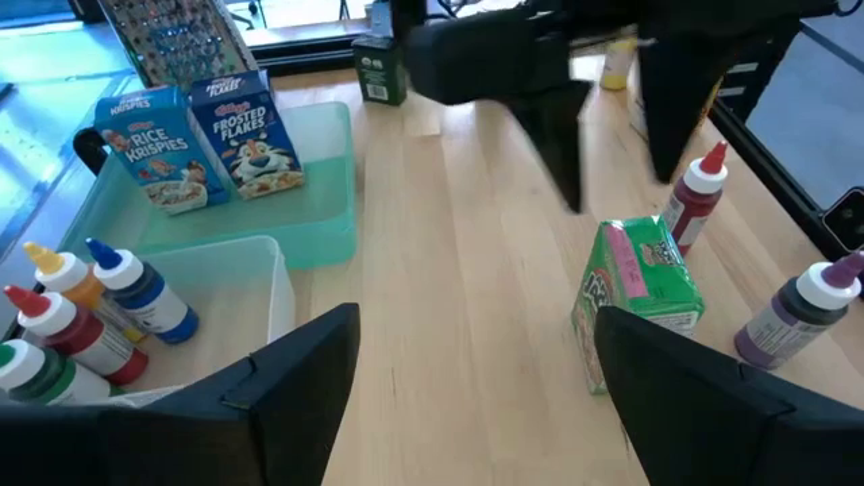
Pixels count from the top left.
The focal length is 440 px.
the box at (232, 99), width
Measure in centimeters. Leave out the unit.
Answer:
7.2
the blue-capped bottle at (137, 285), width
Measure in centimeters. Leave out the unit.
Answer:
3.6
The box at (232, 99), length end to end? Measure in centimeters. Leave out the unit.
Answer:
12.9
